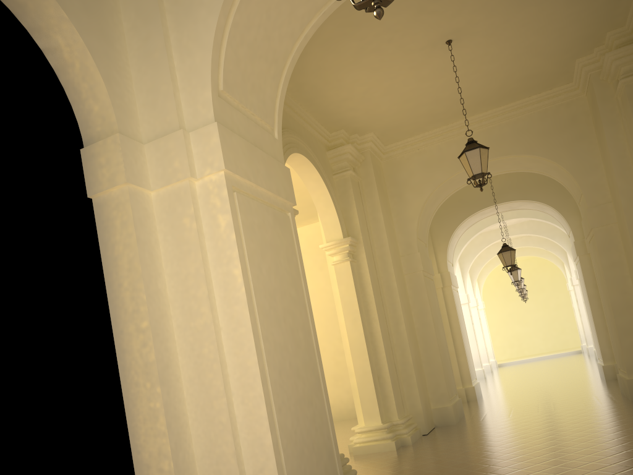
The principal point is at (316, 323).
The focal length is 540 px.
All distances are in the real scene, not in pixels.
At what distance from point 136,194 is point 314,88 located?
5.92 meters

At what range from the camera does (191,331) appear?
4633 mm

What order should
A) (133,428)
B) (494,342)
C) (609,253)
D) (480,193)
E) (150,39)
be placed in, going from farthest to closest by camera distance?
(494,342), (480,193), (609,253), (150,39), (133,428)

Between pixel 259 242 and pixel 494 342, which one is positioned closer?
pixel 259 242

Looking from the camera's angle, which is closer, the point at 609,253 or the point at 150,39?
the point at 150,39

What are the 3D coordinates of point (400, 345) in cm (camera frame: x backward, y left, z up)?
(-1166, -182, -46)

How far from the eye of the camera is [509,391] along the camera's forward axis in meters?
17.1

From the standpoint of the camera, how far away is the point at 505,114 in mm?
11733

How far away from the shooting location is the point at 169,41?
485 cm

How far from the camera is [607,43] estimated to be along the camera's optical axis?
31.8 ft

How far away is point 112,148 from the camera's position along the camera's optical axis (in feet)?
14.9

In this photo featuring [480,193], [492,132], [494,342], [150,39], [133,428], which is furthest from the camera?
[494,342]

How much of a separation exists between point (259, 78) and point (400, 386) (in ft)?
24.5

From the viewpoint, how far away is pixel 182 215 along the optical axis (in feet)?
15.4

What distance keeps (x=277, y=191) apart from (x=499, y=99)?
7891 mm

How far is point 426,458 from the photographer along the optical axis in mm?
8934

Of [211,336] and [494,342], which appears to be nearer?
[211,336]

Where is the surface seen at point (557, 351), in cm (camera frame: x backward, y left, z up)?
(-3405, -1515, -174)

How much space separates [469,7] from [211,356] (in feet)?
22.4

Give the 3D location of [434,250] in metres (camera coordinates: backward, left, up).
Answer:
(-16.86, -3.69, 2.28)

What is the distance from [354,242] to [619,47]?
18.9ft

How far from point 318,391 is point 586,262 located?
12.6 meters

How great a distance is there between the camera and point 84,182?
4640 mm
